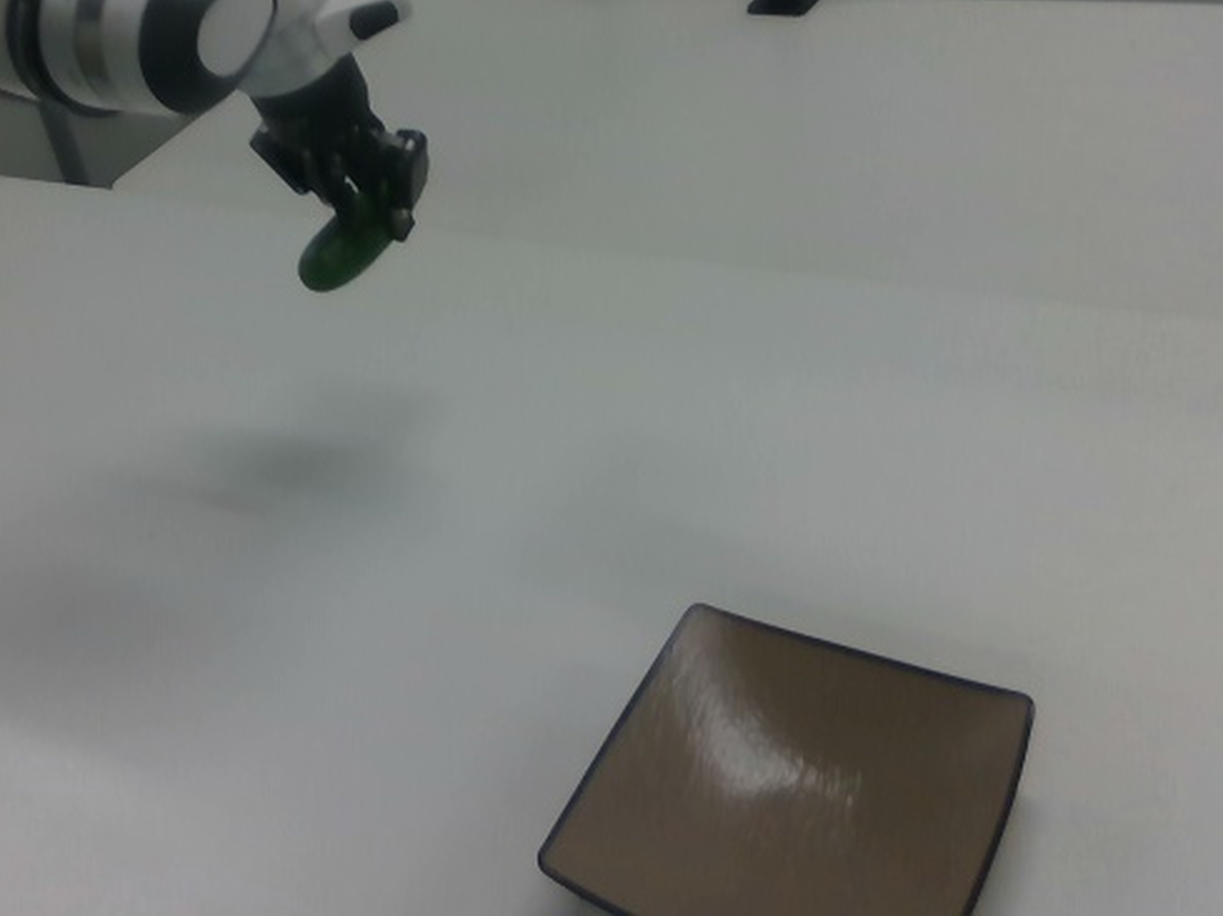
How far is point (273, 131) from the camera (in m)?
1.020
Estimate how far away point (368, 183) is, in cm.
106.2
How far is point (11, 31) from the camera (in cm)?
87.4
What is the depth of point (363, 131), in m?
1.028
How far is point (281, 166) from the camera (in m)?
1.098
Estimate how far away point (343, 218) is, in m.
1.125
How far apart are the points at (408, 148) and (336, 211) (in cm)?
11.2
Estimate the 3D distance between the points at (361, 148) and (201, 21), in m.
0.220
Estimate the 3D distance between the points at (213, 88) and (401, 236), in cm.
27.4
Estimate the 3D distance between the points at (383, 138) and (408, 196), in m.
0.048
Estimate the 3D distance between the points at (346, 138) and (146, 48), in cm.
22.6
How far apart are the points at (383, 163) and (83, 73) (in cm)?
26.7
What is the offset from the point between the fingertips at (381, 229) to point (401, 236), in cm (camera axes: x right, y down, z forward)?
1.6, 0.7, -2.3
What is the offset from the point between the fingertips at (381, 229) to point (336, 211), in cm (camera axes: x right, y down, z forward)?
-3.2, -1.2, -1.5
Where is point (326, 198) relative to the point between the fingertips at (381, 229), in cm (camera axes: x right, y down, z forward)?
-3.9, -2.0, -2.6
